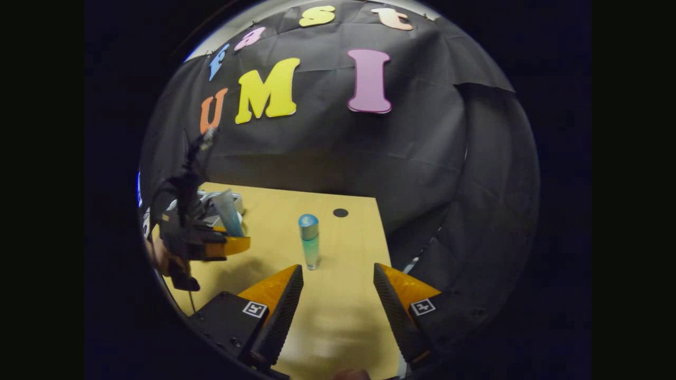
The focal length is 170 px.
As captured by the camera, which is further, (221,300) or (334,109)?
(334,109)

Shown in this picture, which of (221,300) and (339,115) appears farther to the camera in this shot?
(339,115)

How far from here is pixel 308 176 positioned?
0.761 metres

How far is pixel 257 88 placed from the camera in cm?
55.4

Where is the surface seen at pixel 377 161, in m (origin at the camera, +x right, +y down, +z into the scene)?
(0.178, -0.212, 0.694)

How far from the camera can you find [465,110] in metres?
0.514

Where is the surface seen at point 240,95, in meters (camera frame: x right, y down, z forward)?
(-0.441, -0.584, 0.560)

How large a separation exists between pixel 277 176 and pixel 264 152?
0.477 feet

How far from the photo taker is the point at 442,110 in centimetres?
54.0

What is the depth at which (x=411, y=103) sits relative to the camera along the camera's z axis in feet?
1.782

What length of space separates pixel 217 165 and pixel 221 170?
37 mm

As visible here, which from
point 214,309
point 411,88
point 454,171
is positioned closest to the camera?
point 214,309

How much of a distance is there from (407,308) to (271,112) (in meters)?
0.818

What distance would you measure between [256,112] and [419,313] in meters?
0.866

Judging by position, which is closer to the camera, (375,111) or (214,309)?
(214,309)

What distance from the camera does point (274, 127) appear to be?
652 millimetres

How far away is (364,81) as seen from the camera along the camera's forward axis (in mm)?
502

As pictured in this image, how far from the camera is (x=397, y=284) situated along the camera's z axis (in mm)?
102

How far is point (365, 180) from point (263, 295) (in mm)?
710

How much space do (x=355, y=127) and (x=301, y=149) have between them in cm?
24.7

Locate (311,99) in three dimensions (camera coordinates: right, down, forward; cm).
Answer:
(-9.5, -48.8, 57.4)

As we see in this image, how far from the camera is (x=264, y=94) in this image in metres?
0.570

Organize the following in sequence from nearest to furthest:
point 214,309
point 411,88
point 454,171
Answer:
point 214,309 < point 411,88 < point 454,171
